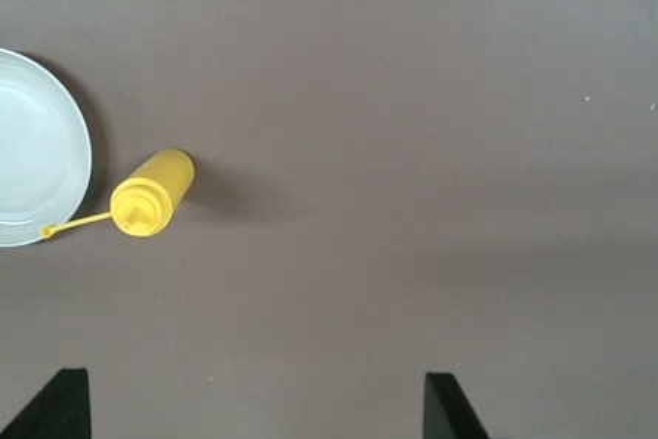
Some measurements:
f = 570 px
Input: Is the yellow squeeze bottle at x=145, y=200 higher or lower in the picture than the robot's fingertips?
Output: higher
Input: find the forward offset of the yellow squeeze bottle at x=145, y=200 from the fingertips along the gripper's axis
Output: 27.0 cm
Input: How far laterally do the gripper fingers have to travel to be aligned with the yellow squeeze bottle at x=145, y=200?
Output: left 10.2 cm
